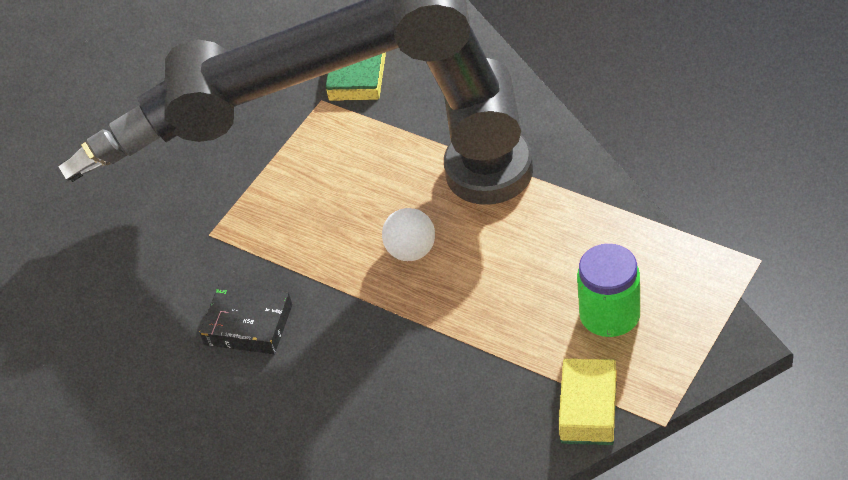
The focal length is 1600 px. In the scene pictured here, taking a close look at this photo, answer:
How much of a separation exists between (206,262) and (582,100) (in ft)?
4.224

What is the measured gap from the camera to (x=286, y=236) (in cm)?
207.2

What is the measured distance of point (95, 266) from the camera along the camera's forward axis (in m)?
2.078

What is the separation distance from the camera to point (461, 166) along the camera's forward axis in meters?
2.067

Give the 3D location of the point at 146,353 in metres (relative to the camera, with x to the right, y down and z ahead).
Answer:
(-0.342, 0.140, 1.978)

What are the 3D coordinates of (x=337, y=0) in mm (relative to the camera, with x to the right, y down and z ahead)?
(-127, -351, 2354)

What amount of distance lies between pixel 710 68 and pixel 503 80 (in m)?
1.281

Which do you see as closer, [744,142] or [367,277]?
[367,277]

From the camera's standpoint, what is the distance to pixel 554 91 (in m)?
3.188

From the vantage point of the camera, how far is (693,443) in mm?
2638

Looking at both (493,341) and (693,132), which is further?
(693,132)

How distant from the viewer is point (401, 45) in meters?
1.850

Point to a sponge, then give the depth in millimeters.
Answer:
[588,401], 1813 millimeters

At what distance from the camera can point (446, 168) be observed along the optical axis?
207.1 centimetres

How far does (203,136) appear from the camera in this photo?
202.4 cm

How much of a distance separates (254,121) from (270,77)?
0.894ft

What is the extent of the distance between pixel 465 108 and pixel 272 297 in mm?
332

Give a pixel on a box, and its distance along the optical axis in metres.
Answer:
[246, 319], 1.959 metres

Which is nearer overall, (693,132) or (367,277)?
(367,277)
